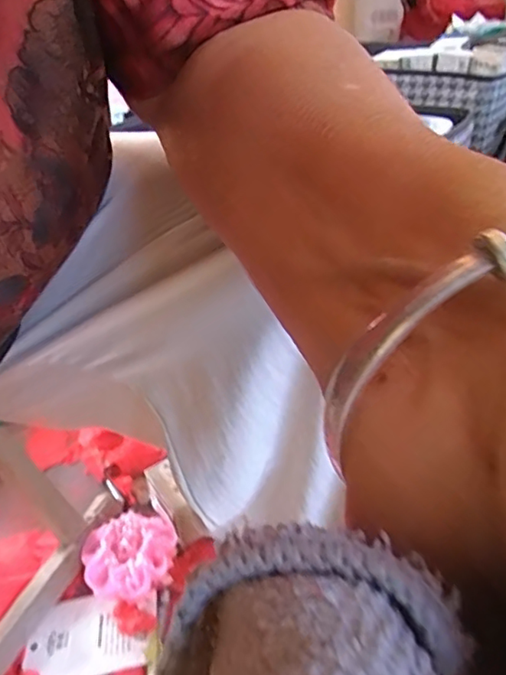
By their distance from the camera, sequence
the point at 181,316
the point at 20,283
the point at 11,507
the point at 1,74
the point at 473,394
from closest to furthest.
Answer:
1. the point at 473,394
2. the point at 1,74
3. the point at 20,283
4. the point at 181,316
5. the point at 11,507

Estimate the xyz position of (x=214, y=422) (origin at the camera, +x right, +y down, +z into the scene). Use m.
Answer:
(-0.018, 0.039, 0.261)

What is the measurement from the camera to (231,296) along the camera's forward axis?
23.5 cm

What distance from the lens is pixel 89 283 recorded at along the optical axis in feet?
0.896

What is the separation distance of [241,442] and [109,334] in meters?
0.084

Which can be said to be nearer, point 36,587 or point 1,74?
point 1,74

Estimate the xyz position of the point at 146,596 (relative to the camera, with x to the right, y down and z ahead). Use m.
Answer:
(-0.102, 0.248, 0.556)

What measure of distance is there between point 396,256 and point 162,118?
16.7 cm

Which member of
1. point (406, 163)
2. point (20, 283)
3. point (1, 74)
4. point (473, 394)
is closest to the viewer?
point (473, 394)

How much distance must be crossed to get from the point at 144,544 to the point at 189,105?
483 mm

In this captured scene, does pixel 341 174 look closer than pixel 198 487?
Yes

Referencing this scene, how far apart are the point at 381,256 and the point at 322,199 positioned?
0.104 feet

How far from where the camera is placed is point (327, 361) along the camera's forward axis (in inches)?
4.55

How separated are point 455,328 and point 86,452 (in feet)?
2.228

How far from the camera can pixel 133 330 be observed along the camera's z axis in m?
0.268

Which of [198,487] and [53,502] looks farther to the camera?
[53,502]

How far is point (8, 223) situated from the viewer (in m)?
0.193

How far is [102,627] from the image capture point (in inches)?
21.45

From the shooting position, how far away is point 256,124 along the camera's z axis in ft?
0.530

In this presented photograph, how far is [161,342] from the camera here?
0.873 ft

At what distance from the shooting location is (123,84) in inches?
9.26

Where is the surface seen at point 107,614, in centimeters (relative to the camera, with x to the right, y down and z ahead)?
(-13.9, 26.4, 55.5)

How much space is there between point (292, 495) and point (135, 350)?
0.107 meters
